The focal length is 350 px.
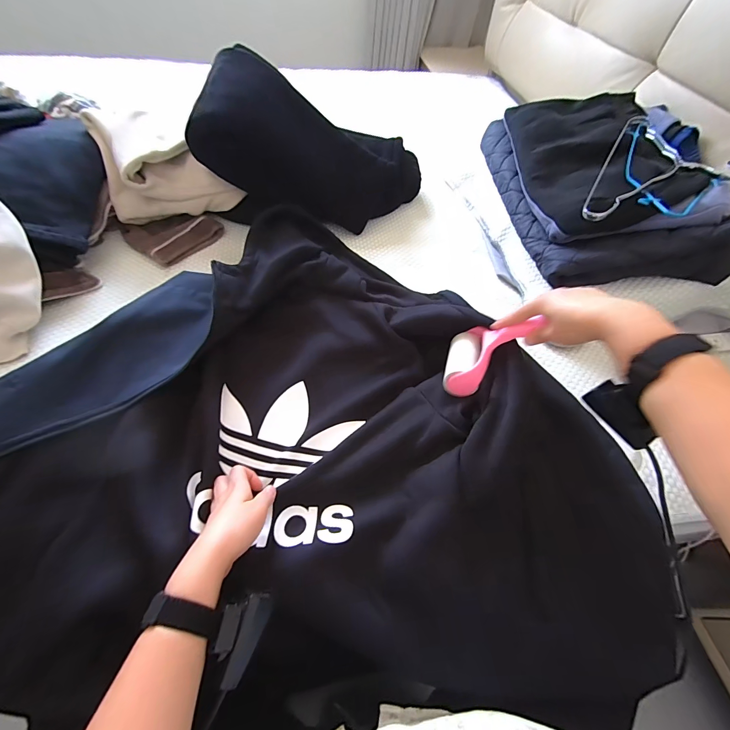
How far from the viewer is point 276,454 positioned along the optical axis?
487mm

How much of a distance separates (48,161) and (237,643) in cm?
84.3

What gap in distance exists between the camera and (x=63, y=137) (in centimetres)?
67.5

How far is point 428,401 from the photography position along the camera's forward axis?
0.513 metres

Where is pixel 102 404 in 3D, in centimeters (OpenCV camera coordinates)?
(-36.6, 5.4, 48.2)

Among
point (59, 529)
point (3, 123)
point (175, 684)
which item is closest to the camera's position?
point (175, 684)

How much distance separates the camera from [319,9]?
1576mm

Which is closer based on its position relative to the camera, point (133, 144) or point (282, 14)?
point (133, 144)

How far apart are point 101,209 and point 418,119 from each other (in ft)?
3.483

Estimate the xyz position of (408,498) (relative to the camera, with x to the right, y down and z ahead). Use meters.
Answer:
(0.055, 0.170, 0.442)

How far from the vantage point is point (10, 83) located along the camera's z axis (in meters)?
0.944

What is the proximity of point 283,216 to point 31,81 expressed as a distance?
0.953 metres

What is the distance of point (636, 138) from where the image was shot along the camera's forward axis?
724mm

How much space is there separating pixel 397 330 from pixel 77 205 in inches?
24.83

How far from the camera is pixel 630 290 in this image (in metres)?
0.629

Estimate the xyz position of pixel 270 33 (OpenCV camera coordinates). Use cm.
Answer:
(-43.1, -150.8, 157.5)

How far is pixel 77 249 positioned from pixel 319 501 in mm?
630

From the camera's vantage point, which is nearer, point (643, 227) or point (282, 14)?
point (643, 227)

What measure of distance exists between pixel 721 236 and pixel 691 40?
56.1cm

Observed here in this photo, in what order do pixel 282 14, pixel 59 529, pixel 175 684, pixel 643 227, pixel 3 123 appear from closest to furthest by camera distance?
pixel 175 684 → pixel 59 529 → pixel 643 227 → pixel 3 123 → pixel 282 14

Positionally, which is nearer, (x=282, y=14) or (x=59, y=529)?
(x=59, y=529)

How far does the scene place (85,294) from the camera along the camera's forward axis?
0.651 metres

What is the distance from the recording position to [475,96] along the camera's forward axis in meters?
1.310
